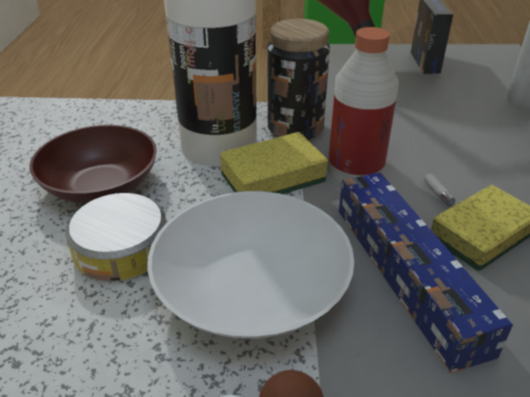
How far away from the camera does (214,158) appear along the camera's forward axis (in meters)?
0.58

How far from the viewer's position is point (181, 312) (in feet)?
1.29

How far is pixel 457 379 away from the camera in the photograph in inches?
15.00

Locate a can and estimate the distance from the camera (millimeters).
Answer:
(114, 236), 448 millimeters

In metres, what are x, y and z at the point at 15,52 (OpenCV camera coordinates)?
(-1.150, -0.673, 2.477)

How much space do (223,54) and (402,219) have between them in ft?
0.75

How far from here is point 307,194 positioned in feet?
1.80

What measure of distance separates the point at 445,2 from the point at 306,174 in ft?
9.48

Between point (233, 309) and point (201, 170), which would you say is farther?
point (201, 170)

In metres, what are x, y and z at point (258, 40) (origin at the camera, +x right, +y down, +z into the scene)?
(-0.030, -0.759, 2.588)

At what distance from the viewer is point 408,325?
418 mm

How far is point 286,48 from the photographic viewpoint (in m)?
0.56

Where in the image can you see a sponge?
(484, 227)

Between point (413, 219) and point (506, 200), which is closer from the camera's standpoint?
point (413, 219)

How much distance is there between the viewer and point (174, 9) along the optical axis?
0.50 meters

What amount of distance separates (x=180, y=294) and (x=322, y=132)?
0.30 m

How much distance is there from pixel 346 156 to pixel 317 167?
1.23 inches

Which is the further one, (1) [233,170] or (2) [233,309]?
(1) [233,170]

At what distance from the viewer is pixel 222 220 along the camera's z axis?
1.594 ft
